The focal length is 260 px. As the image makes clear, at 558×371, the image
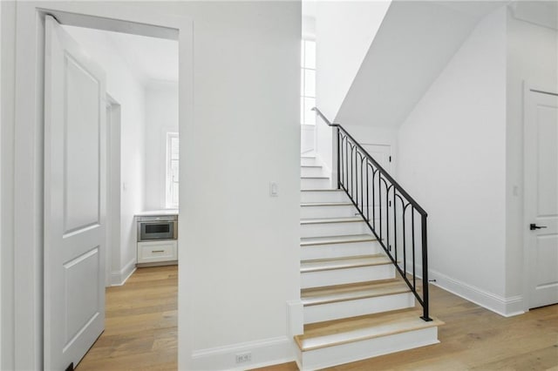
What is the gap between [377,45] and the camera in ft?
9.62

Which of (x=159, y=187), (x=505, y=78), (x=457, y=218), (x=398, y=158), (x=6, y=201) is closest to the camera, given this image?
(x=6, y=201)

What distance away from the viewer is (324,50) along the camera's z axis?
3.97 m

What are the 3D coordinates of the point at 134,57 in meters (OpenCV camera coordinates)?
(-2.04, -1.80, 3.67)

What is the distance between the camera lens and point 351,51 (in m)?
3.29

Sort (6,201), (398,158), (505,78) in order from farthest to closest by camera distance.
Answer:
(398,158), (505,78), (6,201)

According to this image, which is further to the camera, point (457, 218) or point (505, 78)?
point (457, 218)

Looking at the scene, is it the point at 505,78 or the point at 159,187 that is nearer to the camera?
the point at 505,78

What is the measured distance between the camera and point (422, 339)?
2.07 metres

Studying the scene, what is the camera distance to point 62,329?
5.50 feet

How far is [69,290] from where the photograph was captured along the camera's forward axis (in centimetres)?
176

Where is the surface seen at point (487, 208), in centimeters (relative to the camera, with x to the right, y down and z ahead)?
(219, 24, 273)

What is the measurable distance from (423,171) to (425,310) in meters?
1.98

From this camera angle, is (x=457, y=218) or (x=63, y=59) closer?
(x=63, y=59)

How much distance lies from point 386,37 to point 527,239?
2587 mm

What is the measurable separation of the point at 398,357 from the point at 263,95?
217 cm

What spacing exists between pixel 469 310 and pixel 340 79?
3078 millimetres

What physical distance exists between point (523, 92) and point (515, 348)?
2384 mm

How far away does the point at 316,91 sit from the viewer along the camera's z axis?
4242 millimetres

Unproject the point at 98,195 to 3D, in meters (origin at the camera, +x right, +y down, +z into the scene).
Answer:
(-1.50, 0.08, 2.15)

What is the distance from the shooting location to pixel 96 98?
6.95 ft

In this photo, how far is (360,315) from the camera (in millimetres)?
2256

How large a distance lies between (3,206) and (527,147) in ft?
14.1
